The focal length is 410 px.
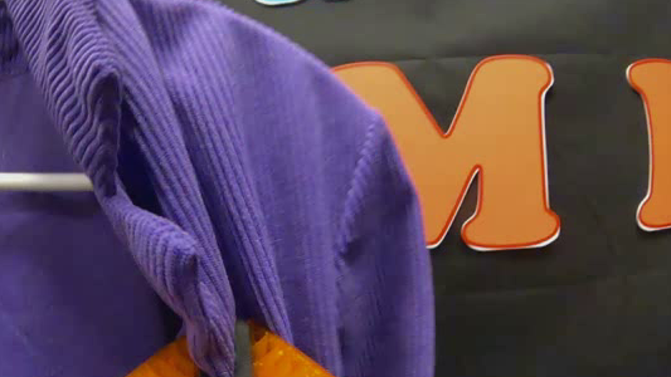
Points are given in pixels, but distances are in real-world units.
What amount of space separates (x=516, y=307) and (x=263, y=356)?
23.44 inches

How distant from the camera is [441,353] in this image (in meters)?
0.609

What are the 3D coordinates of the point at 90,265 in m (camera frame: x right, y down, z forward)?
(-0.096, 0.038, 0.139)

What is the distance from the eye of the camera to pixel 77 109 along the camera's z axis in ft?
0.319

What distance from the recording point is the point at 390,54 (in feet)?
2.051

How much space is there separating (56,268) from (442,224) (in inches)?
21.81

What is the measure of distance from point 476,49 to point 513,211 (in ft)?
0.953

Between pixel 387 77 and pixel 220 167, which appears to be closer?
pixel 220 167

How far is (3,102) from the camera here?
0.131m

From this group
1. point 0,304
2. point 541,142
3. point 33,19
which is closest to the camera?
point 33,19

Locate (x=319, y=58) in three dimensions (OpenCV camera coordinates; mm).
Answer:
(-19, -245, 646)

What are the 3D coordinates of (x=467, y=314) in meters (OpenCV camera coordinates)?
(0.224, 0.227, 0.604)

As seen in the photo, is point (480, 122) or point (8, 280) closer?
point (8, 280)

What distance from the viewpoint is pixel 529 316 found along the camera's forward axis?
1.923 feet

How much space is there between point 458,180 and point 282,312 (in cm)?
51.5

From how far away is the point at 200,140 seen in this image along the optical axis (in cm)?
12.8

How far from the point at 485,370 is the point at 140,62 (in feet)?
2.310

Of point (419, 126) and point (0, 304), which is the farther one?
point (419, 126)

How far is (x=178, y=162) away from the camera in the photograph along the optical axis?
115 millimetres

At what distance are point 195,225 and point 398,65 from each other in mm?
577

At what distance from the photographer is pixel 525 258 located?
59.2 centimetres

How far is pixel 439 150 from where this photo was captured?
0.611 metres

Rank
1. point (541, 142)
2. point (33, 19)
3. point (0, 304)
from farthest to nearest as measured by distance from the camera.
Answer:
point (541, 142), point (0, 304), point (33, 19)
